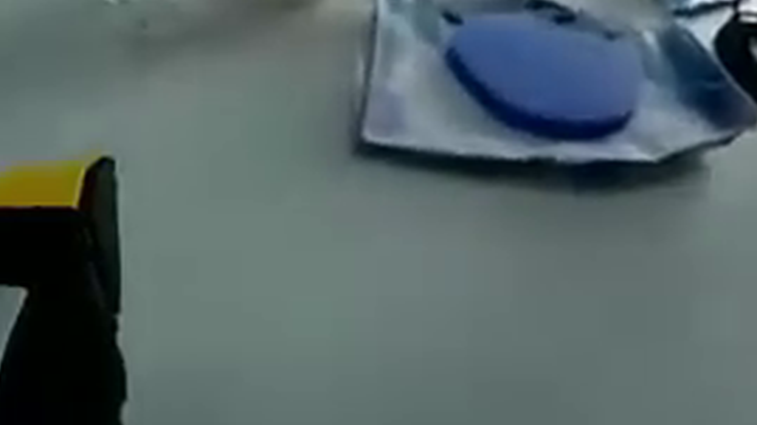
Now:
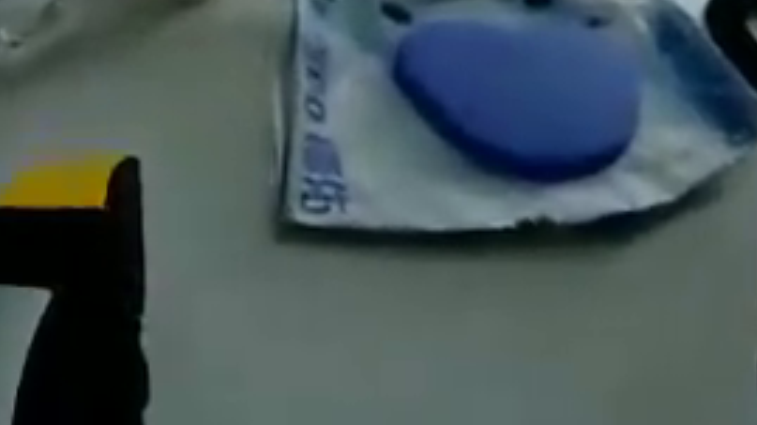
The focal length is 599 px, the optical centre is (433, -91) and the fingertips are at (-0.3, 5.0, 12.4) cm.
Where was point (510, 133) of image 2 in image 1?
[530, 102]
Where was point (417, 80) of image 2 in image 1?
[463, 62]
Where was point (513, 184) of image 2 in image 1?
[532, 136]
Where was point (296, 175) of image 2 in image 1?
[371, 114]
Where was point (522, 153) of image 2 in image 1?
[537, 116]
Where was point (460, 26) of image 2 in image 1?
[499, 30]
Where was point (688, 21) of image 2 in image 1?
[693, 39]
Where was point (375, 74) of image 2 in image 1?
[432, 56]
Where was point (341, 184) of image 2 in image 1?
[404, 122]
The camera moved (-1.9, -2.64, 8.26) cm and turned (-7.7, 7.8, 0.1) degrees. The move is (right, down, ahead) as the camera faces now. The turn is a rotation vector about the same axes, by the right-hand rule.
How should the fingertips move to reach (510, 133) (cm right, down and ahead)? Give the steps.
Match in image 1: (530, 102)
Lens distortion: small
Corrected for the turn = (530, 102) rotated by (7.7, -7.8, -0.1) degrees = (446, 14)
Disparity in y = 14 − 133 = -119 px
Pixels from centre = 14 − (-91) = 105 px
Depth = (focal length × move down − pixels from centre × move ahead) ÷ disparity = (599 × (-2.64) − 105 × 8.26) ÷ (-119) = (-1581.36 − 867.3) ÷ (-119) = -2448.66 ÷ (-119) = 20.6 cm
Right of the camera ≈ 2.8 cm
Down from the camera ≈ 8.2 cm
From the fingertips = (right, down, depth) − fingertips = (2.8, 8.2, 20.6) − (-0.3, 5.0, 12.4) = (3.1, 3.2, 8.2) cm
Is that point where the fingertips would close? no
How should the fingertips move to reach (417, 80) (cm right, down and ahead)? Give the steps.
Match in image 1: (463, 62)
Lens distortion: small
Corrected for the turn = (463, 62) rotated by (7.7, -7.8, -0.1) degrees = (382, -21)
Disparity in y = -21 − 80 = -101 px
Pixels from centre = -21 − (-91) = 70 px
Depth = (focal length × move down − pixels from centre × move ahead) ÷ disparity = (599 × (-2.64) − 70 × 8.26) ÷ (-101) = (-1581.36 − 578.2) ÷ (-101) = -2159.56 ÷ (-101) = 21.4 cm
Right of the camera ≈ -0.6 cm
Down from the camera ≈ 6.3 cm
From the fingertips = (right, down, depth) − fingertips = (-0.6, 6.3, 21.4) − (-0.3, 5.0, 12.4) = (-0.3, 1.3, 9.0) cm
Is that point where the fingertips would close? no
